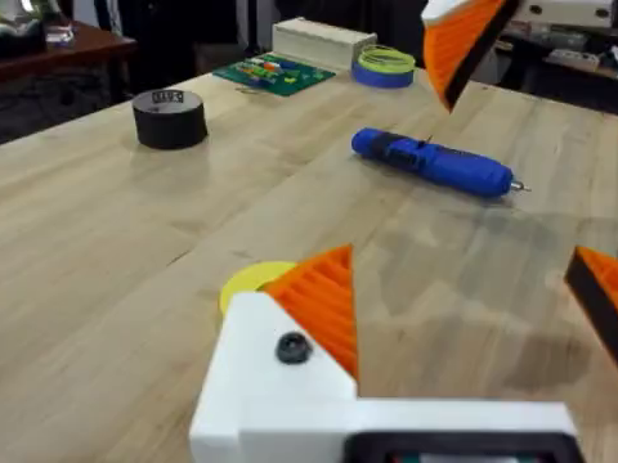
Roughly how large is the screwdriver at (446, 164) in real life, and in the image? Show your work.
Real span ≈ 22.1 cm
Opposite edges: (353, 136), (521, 188)
Apparent span = √((521 − 353)² + (188 − 136)²) = 176 px
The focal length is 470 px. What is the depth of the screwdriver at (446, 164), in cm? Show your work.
Depth = focal length × real span ÷ apparent span = 470 × 22.1 ÷ 176 = 59.0 cm
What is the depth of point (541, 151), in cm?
69.8
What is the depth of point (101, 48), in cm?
118.8
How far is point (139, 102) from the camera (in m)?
0.580
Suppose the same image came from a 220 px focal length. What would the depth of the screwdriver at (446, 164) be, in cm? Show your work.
Depth = focal length × real span ÷ apparent span = 220 × 22.1 ÷ 176 = 27.6 cm
